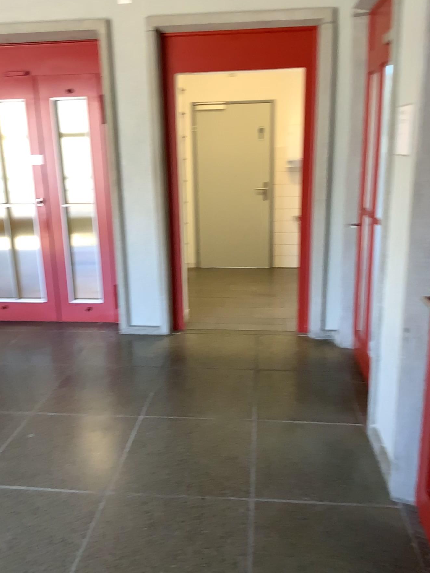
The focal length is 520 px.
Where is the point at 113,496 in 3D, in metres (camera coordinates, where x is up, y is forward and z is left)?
(-0.96, 2.40, 0.47)

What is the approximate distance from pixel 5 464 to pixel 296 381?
184 centimetres

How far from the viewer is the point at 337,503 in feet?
7.64

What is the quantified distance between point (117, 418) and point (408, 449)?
1.62 m

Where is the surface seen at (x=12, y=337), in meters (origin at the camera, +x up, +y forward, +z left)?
(-0.43, 4.37, 1.71)

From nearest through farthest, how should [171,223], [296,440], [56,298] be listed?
1. [296,440]
2. [171,223]
3. [56,298]

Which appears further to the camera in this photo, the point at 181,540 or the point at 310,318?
the point at 310,318

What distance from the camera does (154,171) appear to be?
4028 millimetres

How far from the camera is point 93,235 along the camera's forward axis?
4495 millimetres

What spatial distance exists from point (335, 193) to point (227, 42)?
1397 mm

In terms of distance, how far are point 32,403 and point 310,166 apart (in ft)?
8.55

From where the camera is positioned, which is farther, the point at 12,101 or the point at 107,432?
the point at 12,101

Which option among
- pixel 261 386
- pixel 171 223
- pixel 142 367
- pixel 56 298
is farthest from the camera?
pixel 56 298

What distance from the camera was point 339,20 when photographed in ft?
11.8

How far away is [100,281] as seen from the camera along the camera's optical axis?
456cm

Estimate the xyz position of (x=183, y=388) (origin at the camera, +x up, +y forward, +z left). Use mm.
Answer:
(-673, 3423, 206)

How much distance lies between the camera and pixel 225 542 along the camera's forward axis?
213 cm

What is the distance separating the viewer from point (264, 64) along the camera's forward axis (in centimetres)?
381

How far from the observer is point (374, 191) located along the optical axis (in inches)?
122

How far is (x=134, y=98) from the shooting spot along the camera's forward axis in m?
3.87

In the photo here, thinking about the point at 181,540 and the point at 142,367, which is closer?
the point at 181,540

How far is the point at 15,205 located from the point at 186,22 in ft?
6.89

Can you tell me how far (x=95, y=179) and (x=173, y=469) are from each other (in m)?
2.60
